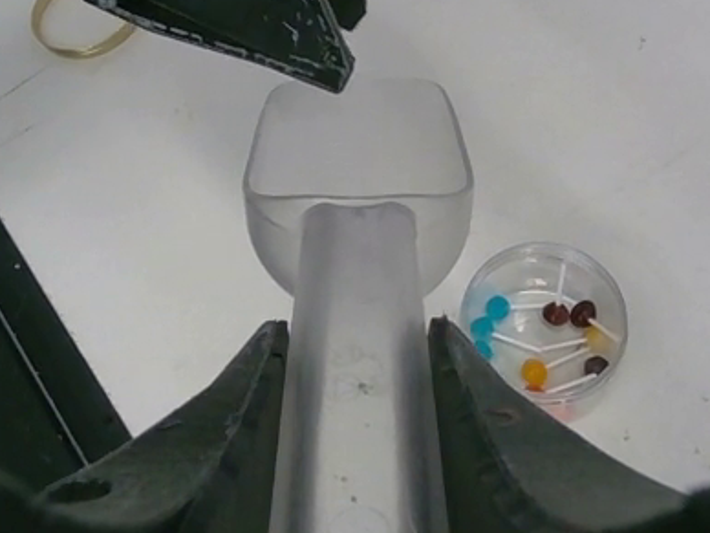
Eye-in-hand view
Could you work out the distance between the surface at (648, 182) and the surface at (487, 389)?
41.3 cm
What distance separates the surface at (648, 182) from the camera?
47.9 cm
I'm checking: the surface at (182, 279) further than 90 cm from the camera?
no
